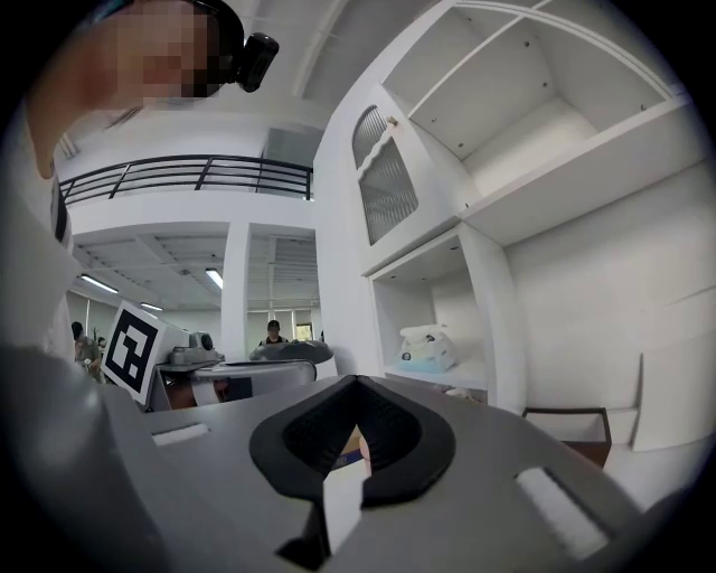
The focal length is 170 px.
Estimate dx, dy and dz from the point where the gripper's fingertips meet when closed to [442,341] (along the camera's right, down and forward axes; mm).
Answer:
(170, 53, 197)

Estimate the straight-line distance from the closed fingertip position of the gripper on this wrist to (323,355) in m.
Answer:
0.94

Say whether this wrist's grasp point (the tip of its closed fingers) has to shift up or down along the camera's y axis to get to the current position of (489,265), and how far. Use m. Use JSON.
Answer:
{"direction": "up", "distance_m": 0.090}

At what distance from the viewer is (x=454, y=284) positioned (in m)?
0.48

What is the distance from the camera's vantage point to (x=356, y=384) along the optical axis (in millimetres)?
101

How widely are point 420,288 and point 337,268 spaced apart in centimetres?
86.7

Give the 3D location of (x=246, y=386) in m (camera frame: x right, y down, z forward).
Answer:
(-0.087, 0.077, 0.106)

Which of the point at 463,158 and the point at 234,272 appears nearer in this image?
the point at 463,158

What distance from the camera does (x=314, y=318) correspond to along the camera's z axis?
4761 millimetres

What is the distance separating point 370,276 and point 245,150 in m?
3.54

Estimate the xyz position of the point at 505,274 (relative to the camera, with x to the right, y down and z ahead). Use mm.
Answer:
(312, -28, 295)

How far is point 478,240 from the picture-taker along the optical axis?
24.8 cm

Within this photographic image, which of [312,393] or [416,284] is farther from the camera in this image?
[416,284]

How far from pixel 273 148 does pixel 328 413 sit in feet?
14.38

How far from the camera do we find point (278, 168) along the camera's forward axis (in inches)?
84.94

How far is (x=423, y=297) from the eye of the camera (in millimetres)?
542

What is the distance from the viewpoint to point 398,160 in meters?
0.34

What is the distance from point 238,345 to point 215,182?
2205mm

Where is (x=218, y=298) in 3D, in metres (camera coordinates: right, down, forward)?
(-3.876, 0.293, 3.897)

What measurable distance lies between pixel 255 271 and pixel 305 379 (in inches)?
135.96

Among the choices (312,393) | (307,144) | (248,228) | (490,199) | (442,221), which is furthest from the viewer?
(307,144)

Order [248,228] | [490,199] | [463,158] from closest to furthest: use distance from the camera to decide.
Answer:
1. [490,199]
2. [463,158]
3. [248,228]

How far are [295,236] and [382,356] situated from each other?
1992mm

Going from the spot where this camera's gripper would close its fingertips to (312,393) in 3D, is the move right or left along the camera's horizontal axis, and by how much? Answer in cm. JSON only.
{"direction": "left", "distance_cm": 1.9}

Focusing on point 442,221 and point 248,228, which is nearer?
point 442,221

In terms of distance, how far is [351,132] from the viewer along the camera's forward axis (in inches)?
21.55

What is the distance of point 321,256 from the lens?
1.69m
